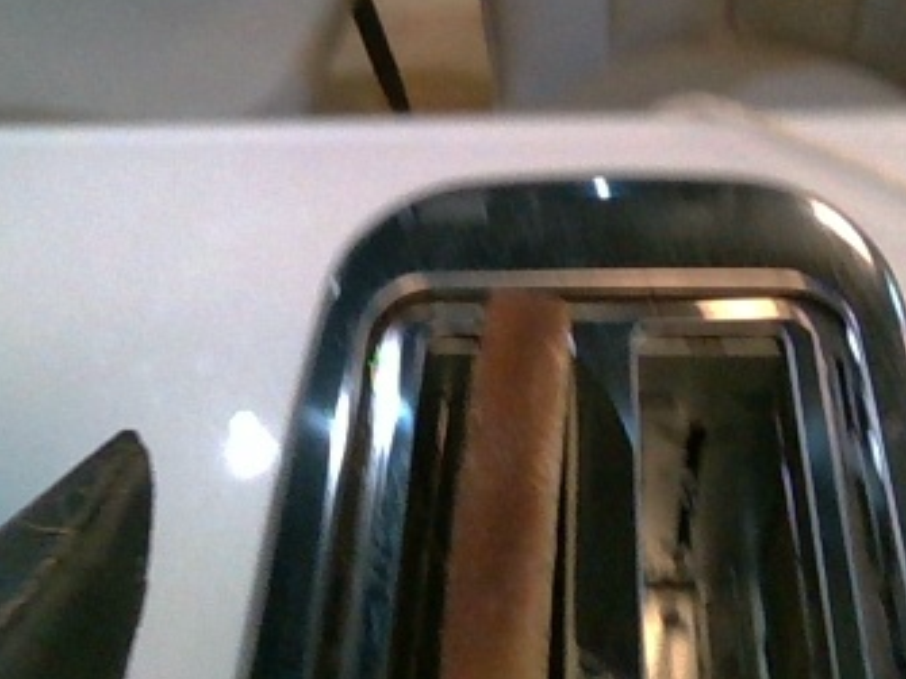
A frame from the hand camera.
- vertical TCP jog to the brown wholemeal bread slice at (x=509, y=553) in wrist frame: Down by 8.0 centimeters
- axial distance tip to the brown wholemeal bread slice at (x=509, y=553): 6.7 centimeters
